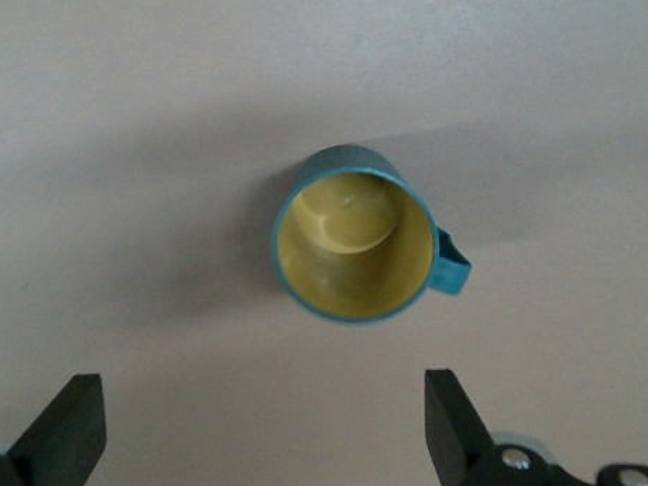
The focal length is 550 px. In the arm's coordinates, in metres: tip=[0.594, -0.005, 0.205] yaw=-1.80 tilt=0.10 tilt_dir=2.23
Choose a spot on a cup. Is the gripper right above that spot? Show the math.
Cup: at (360, 247)
Going straight down, the gripper lands at: (302, 211)
Error right in the picture: about 0.039 m
Error up in the picture: about -0.025 m
Picture right, in the arm's axes = (cos(yaw), sin(yaw)) = (cos(-1.80), sin(-1.80)) = (-0.227, -0.974)
Picture up, in the arm's axes = (-sin(yaw), cos(yaw)) = (0.974, -0.227)
Move = error right * picture right + error up * picture up = 0.039 * (-0.227, -0.974) + (-0.025) * (0.974, -0.227) = (-0.033, -0.032) m
Goal = tip + move = (0.594, -0.005) + (-0.033, -0.032) = (0.561, -0.037) m
Length of the move = sqrt((-0.033)^2 + (-0.032)^2) = 0.046 m
Lined up (within 0.02 m)? 0.046 >= 0.02, so no
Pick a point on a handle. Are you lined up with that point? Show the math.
Handle: at (451, 270)
Going straight down, the gripper lands at: (302, 211)
Error right in the picture: about 0.083 m
Error up in the picture: about -0.014 m
Picture right, in the arm's axes = (cos(yaw), sin(yaw)) = (cos(-1.80), sin(-1.80)) = (-0.227, -0.974)
Picture up, in the arm's axes = (-sin(yaw), cos(yaw)) = (0.974, -0.227)
Move = error right * picture right + error up * picture up = 0.083 * (-0.227, -0.974) + (-0.014) * (0.974, -0.227) = (-0.032, -0.078) m
Goal = tip + move = (0.594, -0.005) + (-0.032, -0.078) = (0.562, -0.083) m
Length of the move = sqrt((-0.032)^2 + (-0.078)^2) = 0.084 m
Lined up (within 0.02 m)? 0.084 >= 0.02, so no
